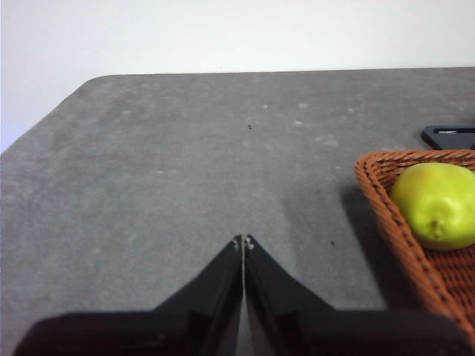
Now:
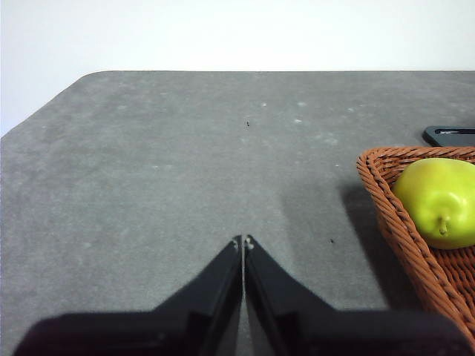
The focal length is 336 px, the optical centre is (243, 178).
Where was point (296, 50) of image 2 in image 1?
[296, 51]
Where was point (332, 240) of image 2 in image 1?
[332, 242]
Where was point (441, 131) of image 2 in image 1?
[440, 131]
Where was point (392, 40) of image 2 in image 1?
[391, 39]
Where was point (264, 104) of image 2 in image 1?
[265, 106]
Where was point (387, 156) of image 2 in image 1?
[384, 161]
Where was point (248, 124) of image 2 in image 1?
[249, 127]
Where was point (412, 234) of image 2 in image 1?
[407, 239]
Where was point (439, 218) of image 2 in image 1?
[434, 222]
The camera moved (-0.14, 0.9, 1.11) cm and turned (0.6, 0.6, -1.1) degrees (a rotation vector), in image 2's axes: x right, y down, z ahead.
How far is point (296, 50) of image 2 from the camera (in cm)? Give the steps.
In image 1: (296, 51)
Lens distortion: small
Without the rotation = (296, 51) rotated by (-0.6, -0.6, 1.1) degrees = (295, 56)
Disparity in y = 56 - 50 = 6 px, too small to triangulate
Depth ~ 74.0 cm
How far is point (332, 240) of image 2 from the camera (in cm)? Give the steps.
In image 1: (332, 242)
Lens distortion: small
Without the rotation = (332, 242) rotated by (-0.6, -0.6, 1.1) degrees = (327, 247)
Disparity in y = 247 - 240 = 7 px, too small to triangulate
Depth ~ 30.4 cm
